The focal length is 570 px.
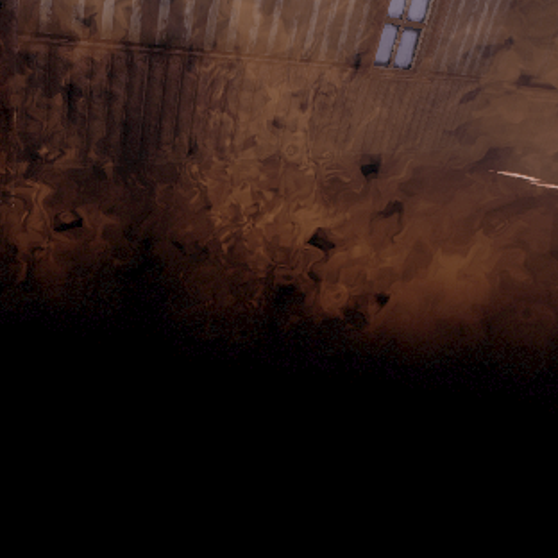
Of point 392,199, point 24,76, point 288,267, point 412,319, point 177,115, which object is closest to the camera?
point 412,319

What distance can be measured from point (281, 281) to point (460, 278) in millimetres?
1119

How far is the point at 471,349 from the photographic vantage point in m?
2.62

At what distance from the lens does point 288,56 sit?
5.01 metres

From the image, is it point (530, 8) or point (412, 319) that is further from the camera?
point (530, 8)

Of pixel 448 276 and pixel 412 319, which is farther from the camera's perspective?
pixel 448 276

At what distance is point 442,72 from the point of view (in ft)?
22.2

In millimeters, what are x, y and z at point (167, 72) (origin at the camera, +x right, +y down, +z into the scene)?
(-839, -1535, 4140)

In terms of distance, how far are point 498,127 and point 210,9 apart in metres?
4.44

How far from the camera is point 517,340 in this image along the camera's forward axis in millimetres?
2805

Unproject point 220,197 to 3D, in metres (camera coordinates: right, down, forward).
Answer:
(-0.42, -0.57, 3.92)

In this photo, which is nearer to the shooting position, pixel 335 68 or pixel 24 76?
pixel 24 76

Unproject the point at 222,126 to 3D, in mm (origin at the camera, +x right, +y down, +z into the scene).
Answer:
(-492, -1281, 4747)

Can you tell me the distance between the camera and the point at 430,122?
698cm

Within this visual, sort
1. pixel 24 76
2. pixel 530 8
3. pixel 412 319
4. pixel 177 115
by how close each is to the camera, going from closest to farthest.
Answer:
pixel 412 319 < pixel 24 76 < pixel 177 115 < pixel 530 8

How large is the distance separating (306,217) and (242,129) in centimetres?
144

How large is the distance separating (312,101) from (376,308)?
3.16 m

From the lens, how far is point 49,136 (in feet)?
12.0

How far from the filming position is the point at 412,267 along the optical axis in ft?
11.2

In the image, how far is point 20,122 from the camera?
11.4ft

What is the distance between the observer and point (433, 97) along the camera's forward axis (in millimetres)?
6807

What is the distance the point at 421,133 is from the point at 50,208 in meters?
4.95

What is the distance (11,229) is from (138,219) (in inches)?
29.5
